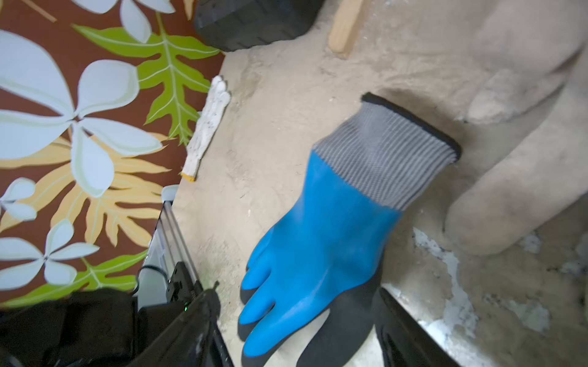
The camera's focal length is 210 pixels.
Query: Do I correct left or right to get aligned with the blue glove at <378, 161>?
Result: Right.
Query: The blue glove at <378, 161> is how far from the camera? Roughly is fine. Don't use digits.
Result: Thirteen centimetres.
